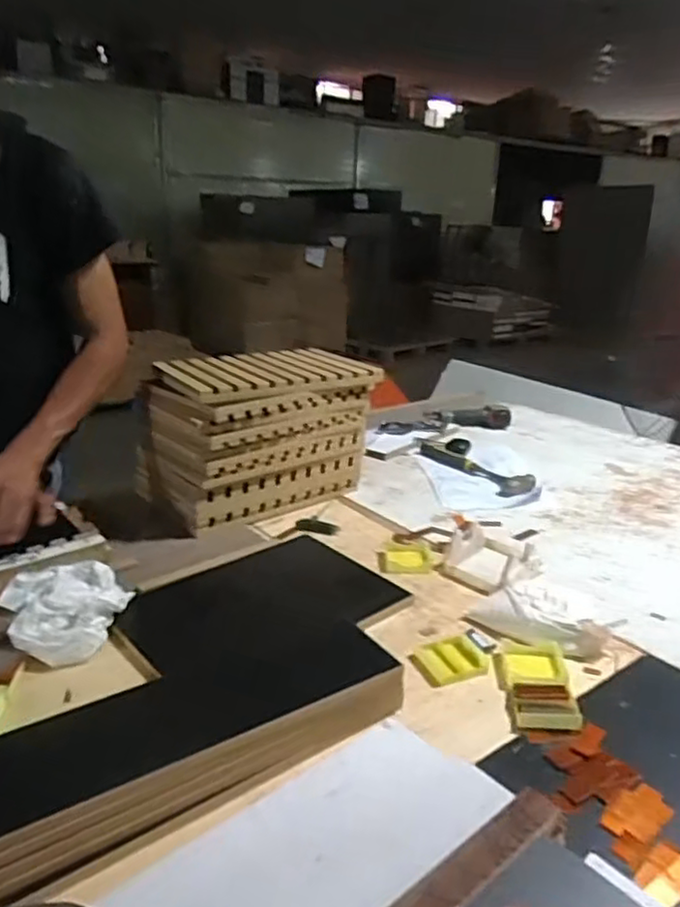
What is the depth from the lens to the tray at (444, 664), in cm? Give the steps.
Opposite edges: (417, 670), (483, 651)
Physical size across the view ≈ 7.9 cm
Size in the image = √((483 - 417)² + (670 - 651)²) = 69 px
Focal length ≈ 660 px
Distance from the camera = focal length × physical size / size in the image = 660 × 7.9 / 69 = 75.6 cm
